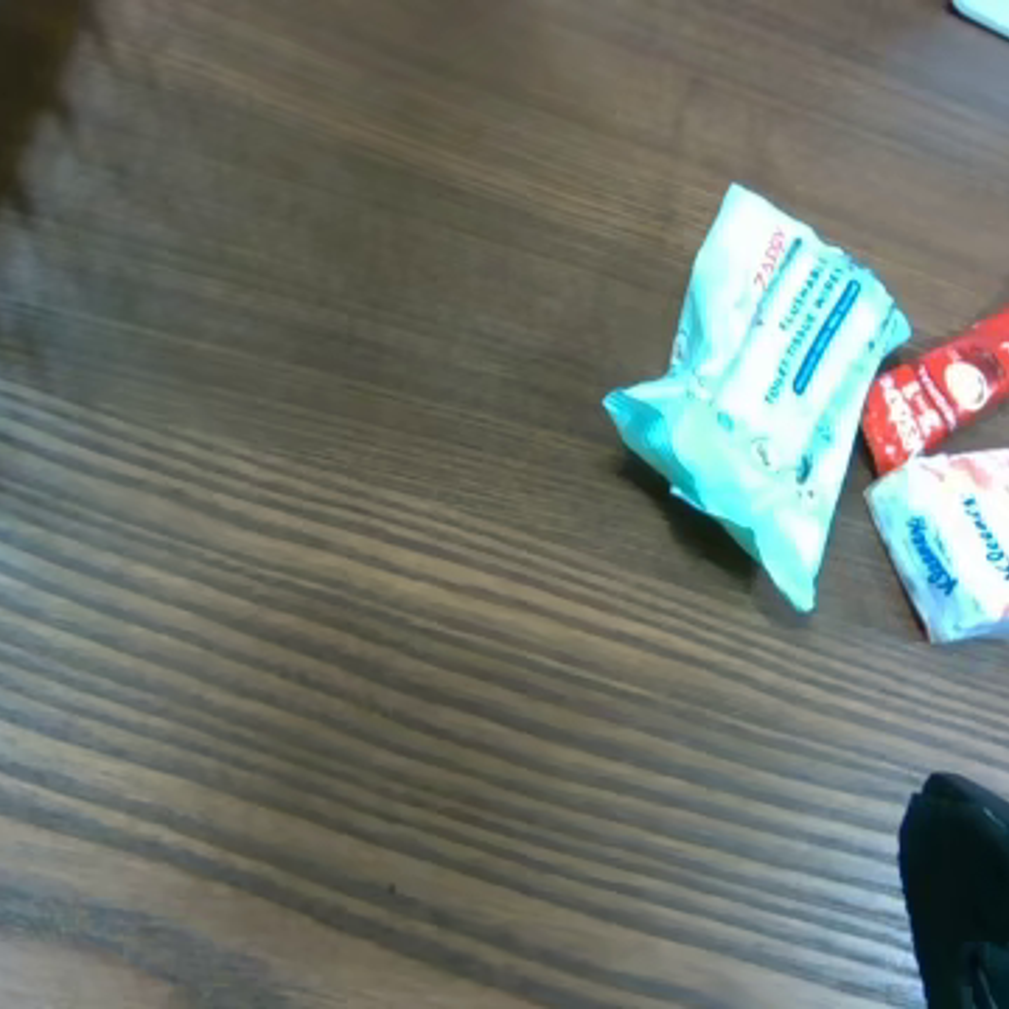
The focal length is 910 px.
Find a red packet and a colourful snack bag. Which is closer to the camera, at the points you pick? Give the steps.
Red packet: at (931, 393), depth ≈ 31.1 cm
Colourful snack bag: at (746, 419), depth ≈ 25.9 cm
Depths: 25.9 < 31.1
Closer to the camera: colourful snack bag
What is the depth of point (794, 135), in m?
0.368
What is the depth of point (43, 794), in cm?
20.5
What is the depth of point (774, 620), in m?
0.272
